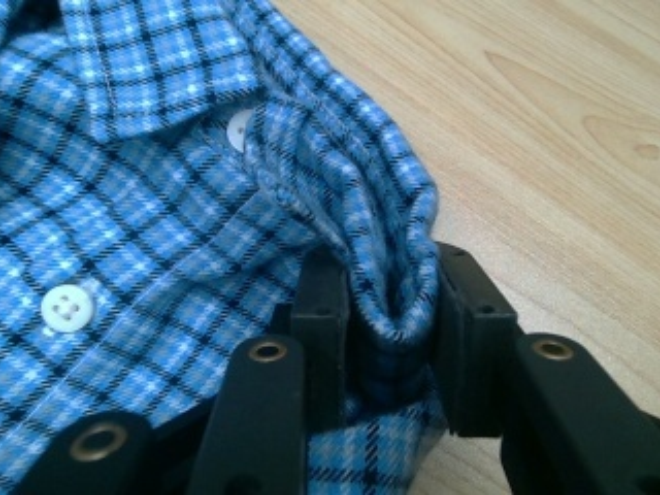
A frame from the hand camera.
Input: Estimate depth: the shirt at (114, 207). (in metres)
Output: 0.099
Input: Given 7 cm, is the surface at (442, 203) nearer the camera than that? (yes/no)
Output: no
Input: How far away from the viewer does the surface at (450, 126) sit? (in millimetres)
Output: 145
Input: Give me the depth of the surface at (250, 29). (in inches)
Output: 4.7
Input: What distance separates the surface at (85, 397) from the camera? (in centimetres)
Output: 8.6
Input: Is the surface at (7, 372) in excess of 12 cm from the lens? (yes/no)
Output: no
